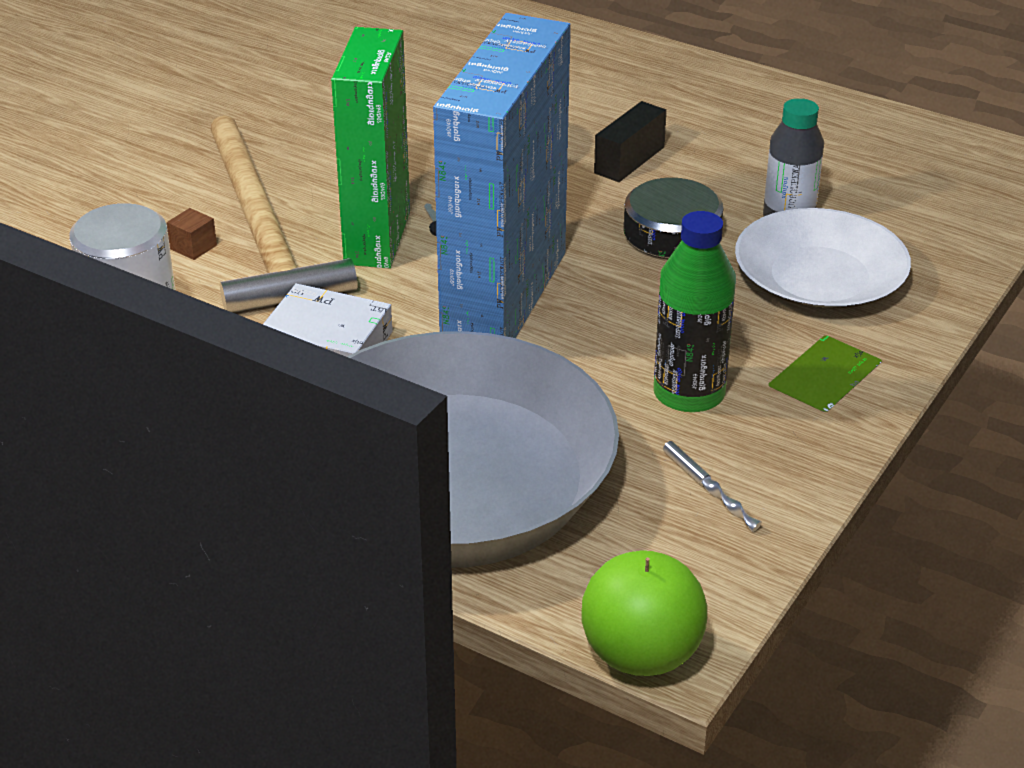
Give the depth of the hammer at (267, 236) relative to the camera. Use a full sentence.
Seen from the camera, the hammer at (267, 236) lies at a depth of 1.55 meters.

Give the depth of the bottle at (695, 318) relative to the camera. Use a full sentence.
Seen from the camera, the bottle at (695, 318) lies at a depth of 1.35 meters.

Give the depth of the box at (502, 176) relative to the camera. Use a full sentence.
Seen from the camera, the box at (502, 176) lies at a depth of 1.35 meters.

